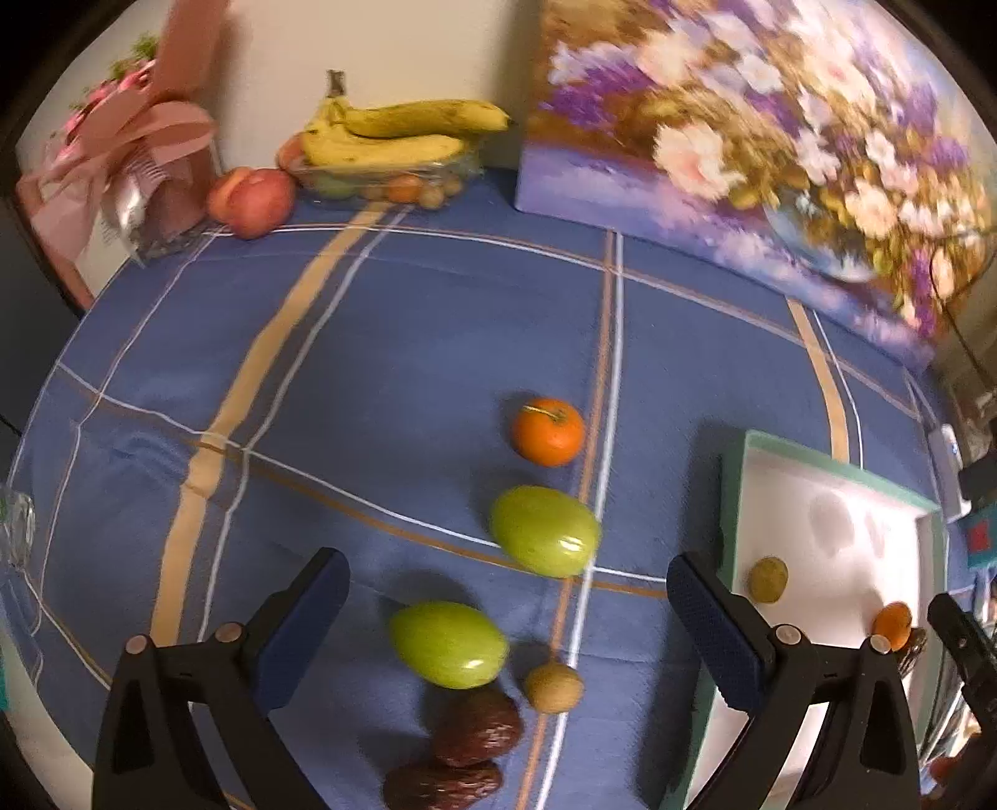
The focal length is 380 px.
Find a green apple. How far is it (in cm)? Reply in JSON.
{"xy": [541, 527], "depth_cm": 16.0}
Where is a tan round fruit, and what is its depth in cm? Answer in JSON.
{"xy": [555, 687], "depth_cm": 13.9}
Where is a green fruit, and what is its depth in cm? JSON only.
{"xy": [452, 645], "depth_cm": 13.7}
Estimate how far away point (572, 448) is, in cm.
19.2
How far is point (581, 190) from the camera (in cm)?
28.9
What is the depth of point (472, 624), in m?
0.144
